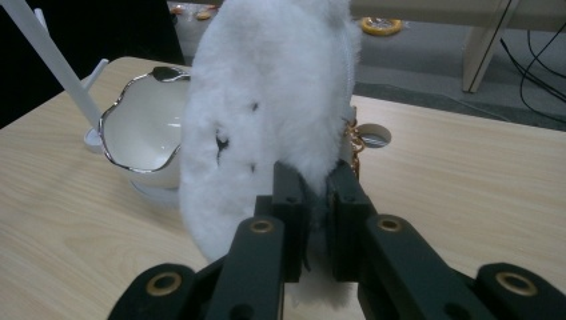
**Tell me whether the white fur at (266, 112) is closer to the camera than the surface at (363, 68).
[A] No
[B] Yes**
[B]

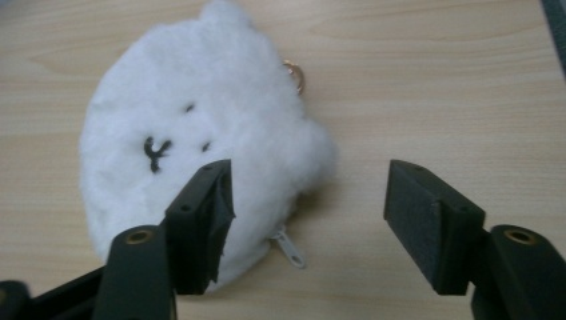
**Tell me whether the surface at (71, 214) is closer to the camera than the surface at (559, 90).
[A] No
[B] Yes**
[A]

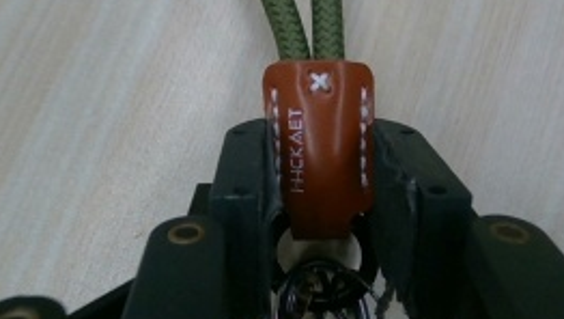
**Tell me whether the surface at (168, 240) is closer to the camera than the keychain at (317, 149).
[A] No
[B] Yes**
[B]

